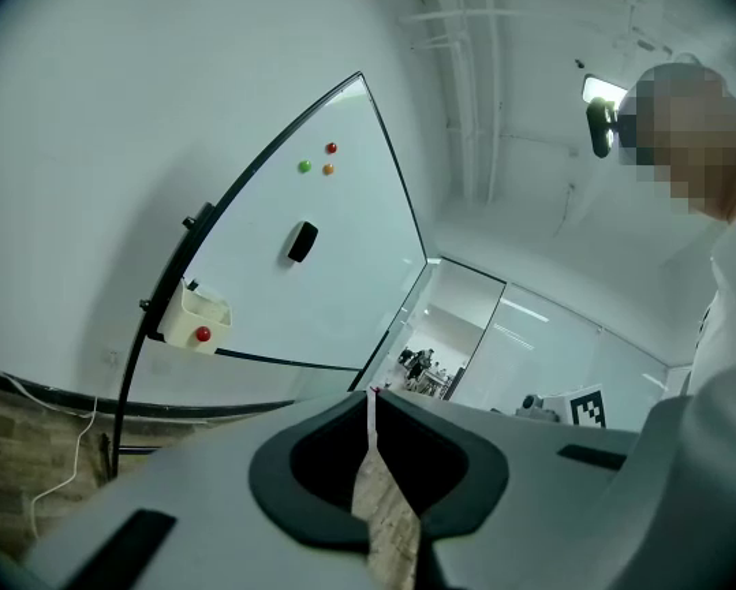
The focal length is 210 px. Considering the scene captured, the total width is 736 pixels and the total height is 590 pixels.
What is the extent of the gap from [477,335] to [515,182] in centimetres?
196.1

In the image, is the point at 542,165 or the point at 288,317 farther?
the point at 542,165

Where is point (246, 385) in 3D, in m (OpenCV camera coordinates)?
(-0.870, 0.653, 1.278)

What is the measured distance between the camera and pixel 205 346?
352mm

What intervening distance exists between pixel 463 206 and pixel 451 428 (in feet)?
10.199

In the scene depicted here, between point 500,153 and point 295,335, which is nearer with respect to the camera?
point 295,335

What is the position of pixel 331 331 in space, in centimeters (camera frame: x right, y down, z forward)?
(-16.0, 15.7, 87.3)

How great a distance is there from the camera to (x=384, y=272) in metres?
1.018

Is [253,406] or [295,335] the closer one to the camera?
[295,335]

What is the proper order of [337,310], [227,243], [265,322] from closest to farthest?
[227,243]
[265,322]
[337,310]

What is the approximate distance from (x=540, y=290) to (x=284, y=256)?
2534mm

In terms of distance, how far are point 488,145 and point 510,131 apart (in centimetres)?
29.4

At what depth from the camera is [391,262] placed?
40.67 inches

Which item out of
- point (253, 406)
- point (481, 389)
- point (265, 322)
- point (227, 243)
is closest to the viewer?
point (227, 243)

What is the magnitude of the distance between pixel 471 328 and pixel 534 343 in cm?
73.3

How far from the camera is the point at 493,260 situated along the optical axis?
87.01 inches

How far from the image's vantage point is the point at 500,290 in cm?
218.9

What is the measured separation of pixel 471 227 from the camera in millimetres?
2443

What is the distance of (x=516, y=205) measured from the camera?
7.538 ft

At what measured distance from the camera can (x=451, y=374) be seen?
7.512ft

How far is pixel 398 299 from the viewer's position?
4.264 ft

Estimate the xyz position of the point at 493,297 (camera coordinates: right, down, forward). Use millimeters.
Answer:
(1481, 25, 2202)

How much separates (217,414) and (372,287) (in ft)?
4.621
